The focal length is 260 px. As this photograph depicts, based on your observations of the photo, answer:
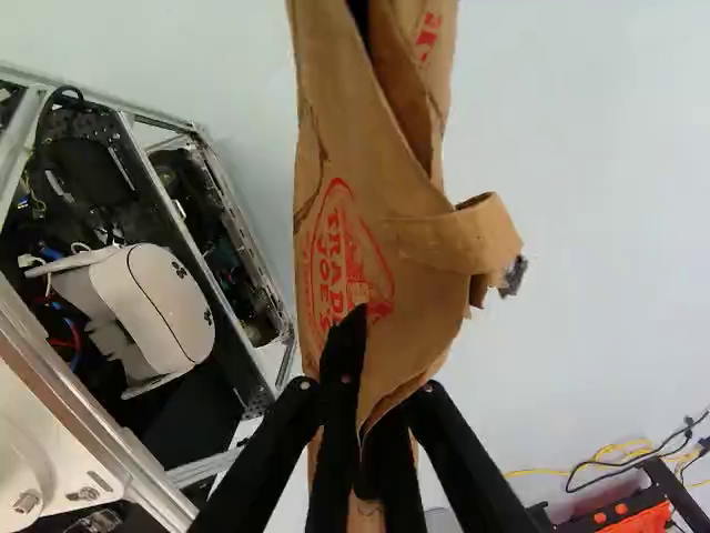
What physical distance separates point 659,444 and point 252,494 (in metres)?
1.963

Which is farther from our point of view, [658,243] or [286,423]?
[658,243]

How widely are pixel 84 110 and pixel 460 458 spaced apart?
46.4 centimetres

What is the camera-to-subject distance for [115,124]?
0.951 ft

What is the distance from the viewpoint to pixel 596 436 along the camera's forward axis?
1126mm

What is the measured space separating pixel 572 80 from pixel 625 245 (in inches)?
20.68

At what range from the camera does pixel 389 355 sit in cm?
12.5

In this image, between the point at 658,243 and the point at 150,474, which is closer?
the point at 150,474

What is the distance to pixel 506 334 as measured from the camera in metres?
0.897

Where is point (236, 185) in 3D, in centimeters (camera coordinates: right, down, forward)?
(-32.1, -22.8, 66.4)

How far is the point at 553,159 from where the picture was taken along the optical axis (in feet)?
2.333

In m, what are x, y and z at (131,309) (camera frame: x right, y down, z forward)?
(-0.252, 0.035, 0.283)

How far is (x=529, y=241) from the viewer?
2.595 ft

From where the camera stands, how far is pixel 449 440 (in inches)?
3.98

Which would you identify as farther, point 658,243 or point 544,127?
point 658,243

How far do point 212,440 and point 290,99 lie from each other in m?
0.698

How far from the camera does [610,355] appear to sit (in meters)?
0.974

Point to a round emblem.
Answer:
[346,261]
